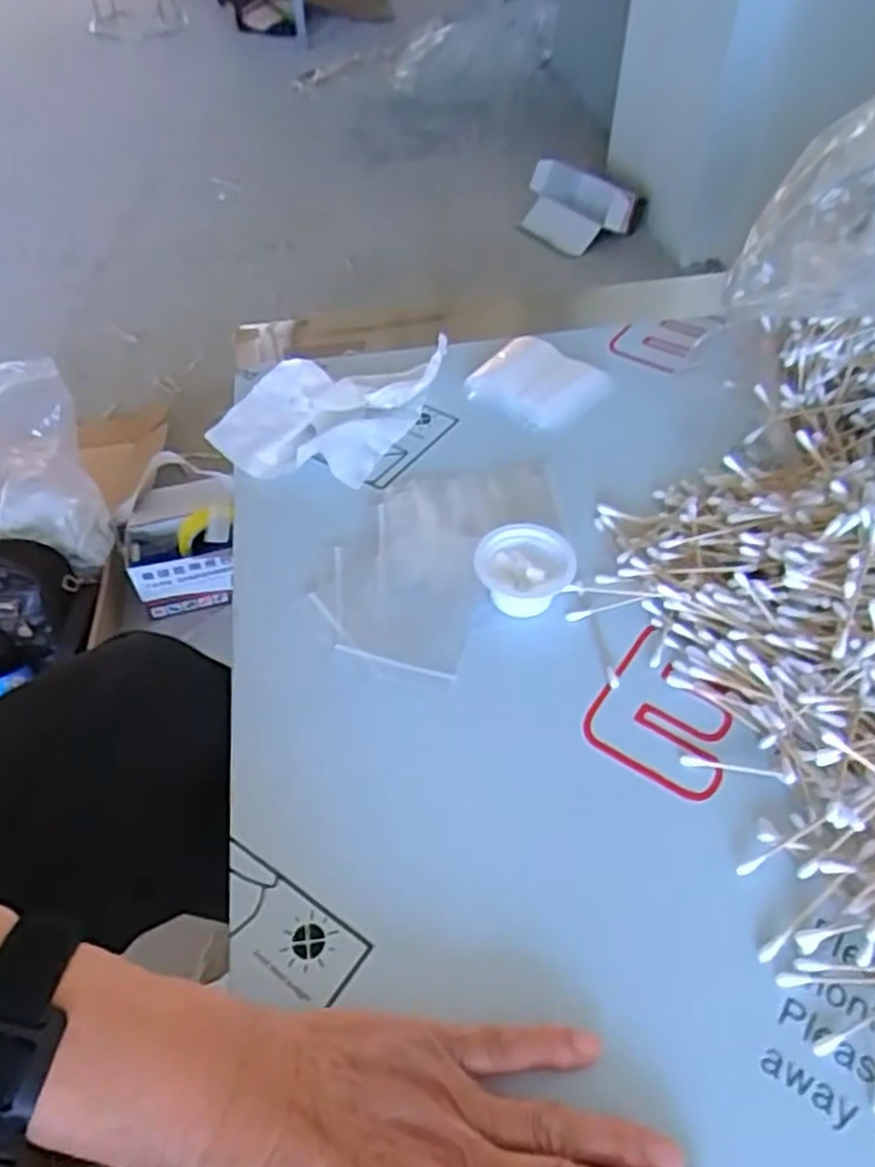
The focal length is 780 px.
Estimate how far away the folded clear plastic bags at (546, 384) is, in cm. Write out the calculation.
Edge pixels: (464, 386), (611, 381)
True size: about 10.7 cm
Apparent size = sqrt((611 - 464)^2 + (386 - 381)^2) = 147 px
Depth = focal length * true size / apparent size = 780 * 10.7 / 147 = 56.8 cm
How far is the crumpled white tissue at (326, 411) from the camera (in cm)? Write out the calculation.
Edge pixels: (205, 436), (425, 402)
True size: about 15.5 cm
Apparent size = sqrt((425 - 205)^2 + (436 - 402)^2) = 223 px
Depth = focal length * true size / apparent size = 780 * 15.5 / 223 = 54.2 cm
